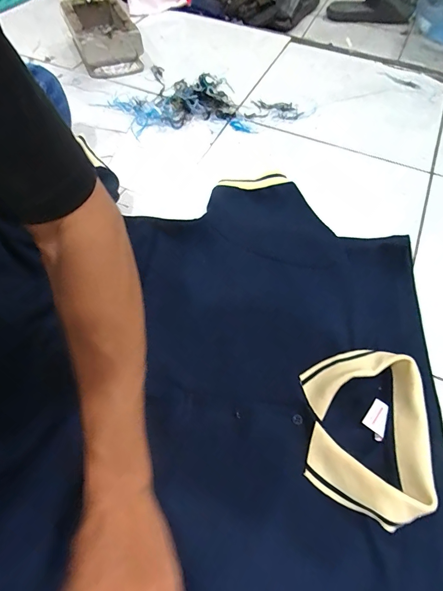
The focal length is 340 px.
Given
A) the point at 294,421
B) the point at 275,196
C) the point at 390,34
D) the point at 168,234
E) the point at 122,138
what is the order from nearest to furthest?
the point at 294,421 < the point at 168,234 < the point at 275,196 < the point at 122,138 < the point at 390,34

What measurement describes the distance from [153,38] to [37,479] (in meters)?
0.96

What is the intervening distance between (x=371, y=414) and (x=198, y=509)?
20.6 cm

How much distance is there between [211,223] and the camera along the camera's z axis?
1.705ft

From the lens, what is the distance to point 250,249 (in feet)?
1.64

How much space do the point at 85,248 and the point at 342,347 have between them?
31.7 centimetres

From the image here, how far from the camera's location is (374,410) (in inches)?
14.34

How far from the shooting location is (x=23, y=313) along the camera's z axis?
37.3 centimetres

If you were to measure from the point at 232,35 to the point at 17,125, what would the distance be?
0.81 metres

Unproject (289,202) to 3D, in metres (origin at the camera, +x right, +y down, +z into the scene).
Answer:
(0.111, -0.150, 0.563)

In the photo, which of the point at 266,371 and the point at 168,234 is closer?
the point at 266,371

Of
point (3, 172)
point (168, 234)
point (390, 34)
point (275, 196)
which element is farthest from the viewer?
point (390, 34)

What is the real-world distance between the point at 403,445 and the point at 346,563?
12.6 cm

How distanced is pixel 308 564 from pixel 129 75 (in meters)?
0.91

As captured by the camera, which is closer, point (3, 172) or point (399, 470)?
point (3, 172)

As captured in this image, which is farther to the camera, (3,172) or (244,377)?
(244,377)

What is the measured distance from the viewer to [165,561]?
270 mm

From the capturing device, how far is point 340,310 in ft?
1.46

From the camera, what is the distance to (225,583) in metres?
0.31

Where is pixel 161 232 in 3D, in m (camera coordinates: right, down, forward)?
(-0.087, -0.092, 0.503)

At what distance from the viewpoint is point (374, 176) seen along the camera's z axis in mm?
623

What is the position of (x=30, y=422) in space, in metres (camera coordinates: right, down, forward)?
(-0.191, 0.127, 0.341)

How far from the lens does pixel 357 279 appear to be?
0.46m
